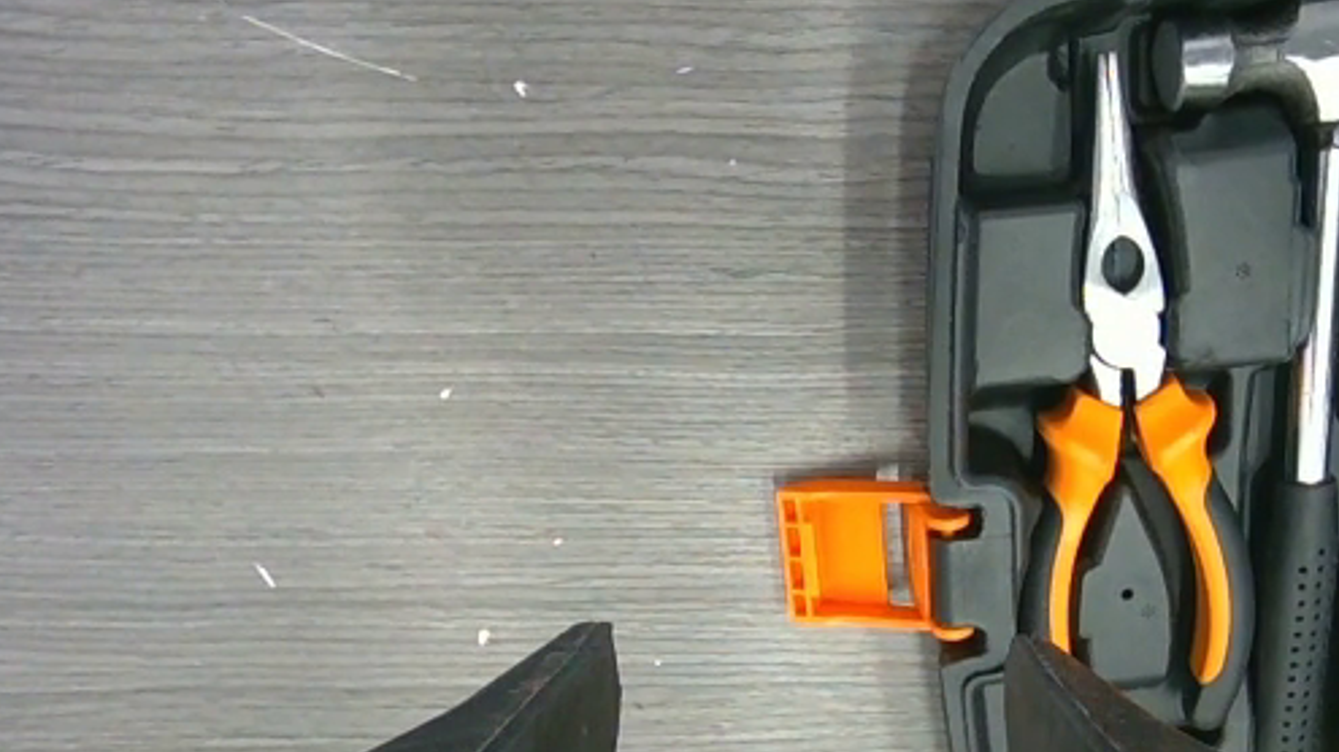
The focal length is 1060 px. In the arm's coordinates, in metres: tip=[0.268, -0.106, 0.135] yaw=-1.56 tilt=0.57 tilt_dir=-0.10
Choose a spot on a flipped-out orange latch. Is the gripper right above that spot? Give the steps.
Flipped-out orange latch: pixel (831, 518)
Where the gripper would land: (769, 448)
Gap right in the picture ≈ 0.016 m
Gap up in the picture ≈ -0.017 m
Picture right, in the arm's axes = (cos(yaw), sin(yaw)) = (cos(-1.56), sin(-1.56)) = (0.011, -1.000)
Picture up, in the arm's axes = (-sin(yaw), cos(yaw)) = (1.000, 0.011)
Move = gap right * picture right + gap up * picture up = 0.016 * (0.011, -1.000) + (-0.017) * (1.000, 0.011) = (-0.017, -0.016) m
New position = tip + move = (0.268, -0.106) + (-0.017, -0.016) = (0.251, -0.122) m
Distance to move = sqrt((-0.017)^2 + (-0.016)^2) = 0.023 m
Lined up (within 0.02 m)? 0.023 >= 0.02, so no
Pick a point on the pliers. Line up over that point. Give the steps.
Pliers: pixel (1121, 279)
Where the gripper would land: (769, 448)
Gap right in the picture ≈ 0.077 m
Gap up in the picture ≈ 0.044 m
Picture right, in the arm's axes = (cos(yaw), sin(yaw)) = (cos(-1.56), sin(-1.56)) = (0.011, -1.000)
Picture up, in the arm's axes = (-sin(yaw), cos(yaw)) = (1.000, 0.011)
Move = gap right * picture right + gap up * picture up = 0.077 * (0.011, -1.000) + 0.044 * (1.000, 0.011) = (0.045, -0.077) m
New position = tip + move = (0.268, -0.106) + (0.045, -0.077) = (0.313, -0.183) m
Distance to move = sqrt(0.045^2 + (-0.077)^2) = 0.089 m
Lined up already (within 0.02 m)? 0.089 >= 0.02, so no
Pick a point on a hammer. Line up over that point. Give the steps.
Hammer: pixel (1324, 52)
Where the gripper would land: (769, 448)
Gap right in the picture ≈ 0.112 m
Gap up in the picture ≈ 0.091 m
Picture right, in the arm's axes = (cos(yaw), sin(yaw)) = (cos(-1.56), sin(-1.56)) = (0.011, -1.000)
Picture up, in the arm's axes = (-sin(yaw), cos(yaw)) = (1.000, 0.011)
Move = gap right * picture right + gap up * picture up = 0.112 * (0.011, -1.000) + 0.091 * (1.000, 0.011) = (0.092, -0.111) m
New position = tip + move = (0.268, -0.106) + (0.092, -0.111) = (0.360, -0.217) m
Distance to move = sqrt(0.092^2 + (-0.111)^2) = 0.144 m
Lined up already (within 0.02 m)? 0.144 >= 0.02, so no
